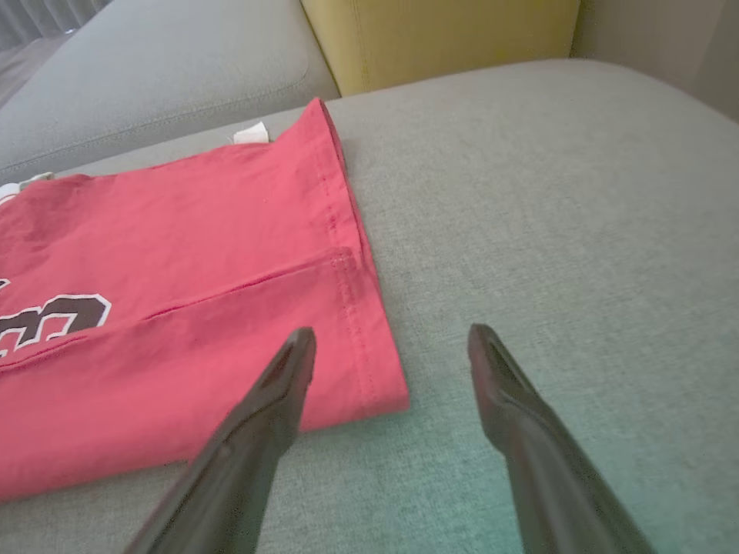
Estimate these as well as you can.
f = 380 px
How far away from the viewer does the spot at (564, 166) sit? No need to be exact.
25 cm, roughly.
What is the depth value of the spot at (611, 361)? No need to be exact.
The camera is 15 cm from the spot at (611, 361).
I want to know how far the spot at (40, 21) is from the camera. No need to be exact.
288 cm.
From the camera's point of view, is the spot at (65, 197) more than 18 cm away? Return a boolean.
True
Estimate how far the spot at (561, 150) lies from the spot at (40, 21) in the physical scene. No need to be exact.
That's roughly 407 cm.
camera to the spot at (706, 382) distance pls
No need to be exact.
Its depth is about 14 cm.
